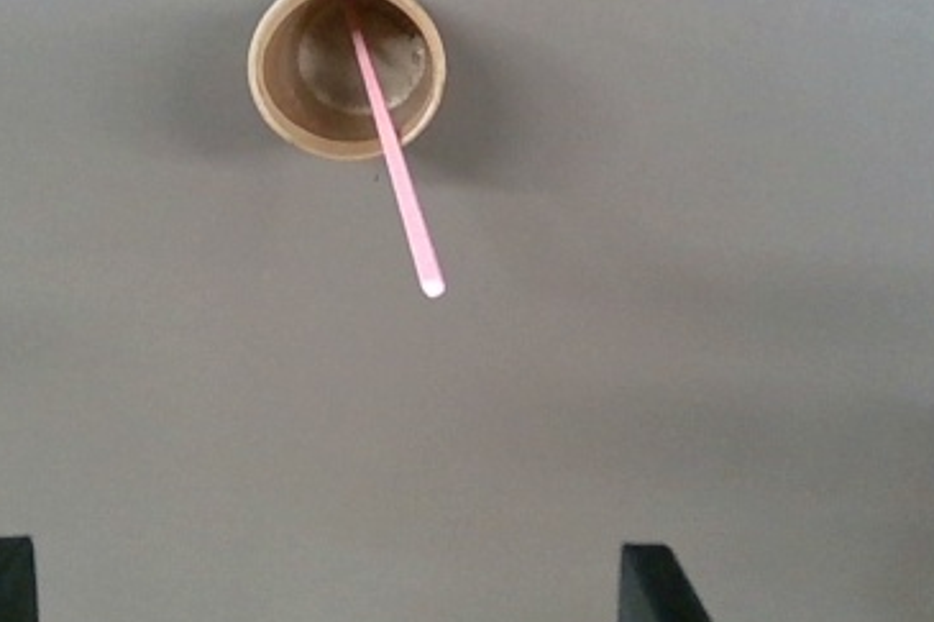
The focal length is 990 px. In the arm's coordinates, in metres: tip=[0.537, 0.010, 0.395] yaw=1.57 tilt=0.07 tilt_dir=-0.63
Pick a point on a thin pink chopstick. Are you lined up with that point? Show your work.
Thin pink chopstick: at (415, 229)
Going straight down, the gripper lands at: (404, 192)
Offset right in the image ≈ 0.009 m
Offset up in the image ≈ 0.016 m (measured parallel to the ground, though from here the point appears below the landing spot)
Image right, in the arm's axes = (cos(yaw), sin(yaw)) = (cos(1.57), sin(1.57)) = (0.001, 1.000)
Image up, in the arm's axes = (-sin(yaw), cos(yaw)) = (-1.000, 0.001)
Move = offset right × image right + offset up × image up = 0.009 × (0.001, 1.000) + 0.016 × (-1.000, 0.001) = (-0.016, 0.009) m
Target = tip + move = (0.537, 0.010) + (-0.016, 0.009) = (0.521, 0.019) m
Distance to move = √((-0.016)² + 0.009²) = 0.018 m
Lined up (within 0.02 m)? 0.018 < 0.02, so yes
